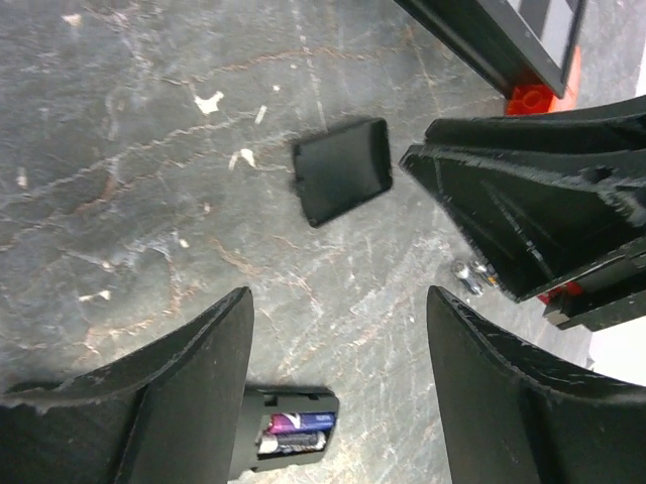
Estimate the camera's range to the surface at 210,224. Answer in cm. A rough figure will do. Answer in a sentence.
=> The surface at 210,224 appears at a camera distance of 17 cm.
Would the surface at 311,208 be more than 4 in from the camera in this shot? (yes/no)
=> Yes
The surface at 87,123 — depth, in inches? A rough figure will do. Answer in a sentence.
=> The camera is separated from the surface at 87,123 by 5 in.
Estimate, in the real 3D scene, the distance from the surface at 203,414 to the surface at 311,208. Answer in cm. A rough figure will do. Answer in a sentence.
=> The direct distance between the surface at 203,414 and the surface at 311,208 works out to 12 cm.
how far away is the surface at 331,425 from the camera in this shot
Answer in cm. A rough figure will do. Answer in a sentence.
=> Seen from the camera, the surface at 331,425 lies at a depth of 23 cm.
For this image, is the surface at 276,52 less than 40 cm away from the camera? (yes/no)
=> Yes
